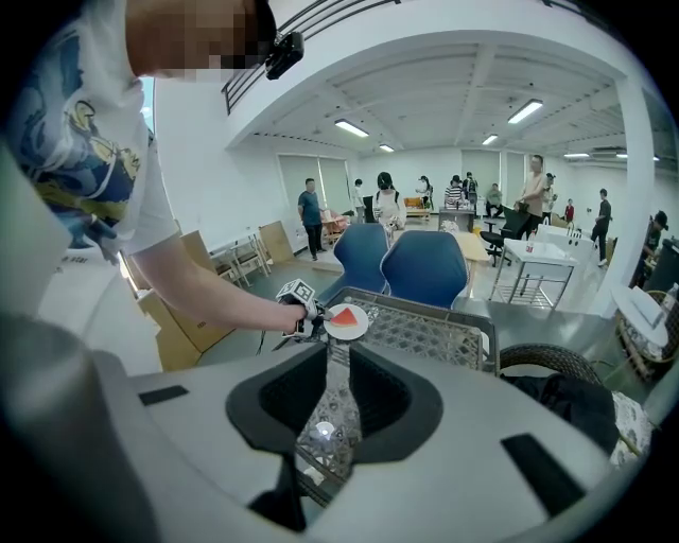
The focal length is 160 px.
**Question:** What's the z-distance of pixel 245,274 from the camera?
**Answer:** About 2727 mm.

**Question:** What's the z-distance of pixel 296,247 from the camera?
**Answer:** About 4045 mm.

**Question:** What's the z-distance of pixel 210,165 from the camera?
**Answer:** About 2052 mm.

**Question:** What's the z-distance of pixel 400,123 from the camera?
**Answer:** About 2863 mm.

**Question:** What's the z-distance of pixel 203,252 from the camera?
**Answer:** About 1169 mm.

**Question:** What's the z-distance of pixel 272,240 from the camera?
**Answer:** About 3236 mm.

